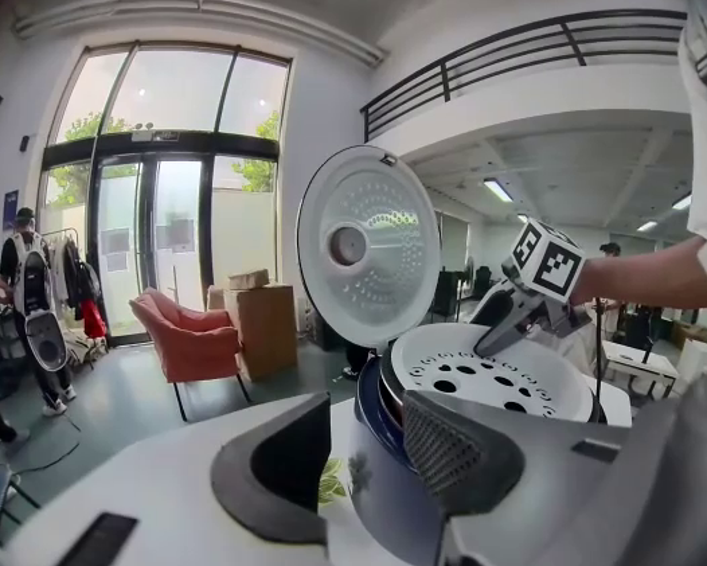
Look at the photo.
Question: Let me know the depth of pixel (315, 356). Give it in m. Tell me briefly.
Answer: Depth: 2.08 metres.

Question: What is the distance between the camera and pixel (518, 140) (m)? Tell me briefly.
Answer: Roughly 1.71 metres.

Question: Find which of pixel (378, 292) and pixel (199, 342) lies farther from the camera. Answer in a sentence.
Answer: My answer is pixel (199, 342).

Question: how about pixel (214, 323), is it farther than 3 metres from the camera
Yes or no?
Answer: no

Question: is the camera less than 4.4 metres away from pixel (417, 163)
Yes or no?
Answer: yes

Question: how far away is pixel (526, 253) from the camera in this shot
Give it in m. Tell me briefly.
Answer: 0.20 metres.

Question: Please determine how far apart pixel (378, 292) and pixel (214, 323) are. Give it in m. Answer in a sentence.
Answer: My estimate is 1.78 metres.

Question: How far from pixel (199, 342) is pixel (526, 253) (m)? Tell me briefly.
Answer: Approximately 1.55 metres.

